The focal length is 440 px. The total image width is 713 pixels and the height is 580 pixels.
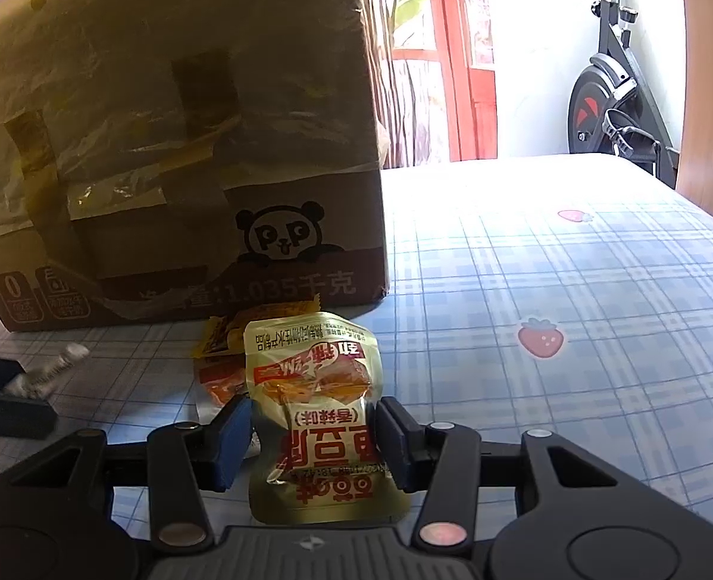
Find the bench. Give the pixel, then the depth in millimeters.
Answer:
(584,318), 215 millimeters

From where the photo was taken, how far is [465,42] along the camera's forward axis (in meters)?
0.60

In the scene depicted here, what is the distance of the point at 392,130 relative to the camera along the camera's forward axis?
0.63 meters

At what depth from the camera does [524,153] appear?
5.017ft

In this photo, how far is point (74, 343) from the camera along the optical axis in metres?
0.25

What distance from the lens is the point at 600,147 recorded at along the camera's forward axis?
44.21 inches

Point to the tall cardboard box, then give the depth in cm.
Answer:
(161,158), 19.8 cm

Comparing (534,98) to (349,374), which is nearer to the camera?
(349,374)

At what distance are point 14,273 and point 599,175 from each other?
1.685 ft

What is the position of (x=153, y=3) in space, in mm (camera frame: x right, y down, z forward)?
(-88, -131, 156)

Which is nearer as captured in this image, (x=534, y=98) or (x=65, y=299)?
(x=65, y=299)

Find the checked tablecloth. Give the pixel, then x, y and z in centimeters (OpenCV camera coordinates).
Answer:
[584, 378], at (10.4, 3.9, 18.1)

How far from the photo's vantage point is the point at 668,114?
3.318ft

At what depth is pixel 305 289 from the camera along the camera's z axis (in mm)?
242

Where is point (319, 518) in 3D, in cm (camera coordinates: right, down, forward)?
(-0.9, 6.5, 11.6)

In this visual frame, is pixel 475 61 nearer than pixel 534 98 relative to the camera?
Yes

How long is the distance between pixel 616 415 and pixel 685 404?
0.04 metres

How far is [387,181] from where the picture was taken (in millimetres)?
422

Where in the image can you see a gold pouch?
(316,420)

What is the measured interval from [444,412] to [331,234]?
10.4cm

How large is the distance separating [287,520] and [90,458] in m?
0.07
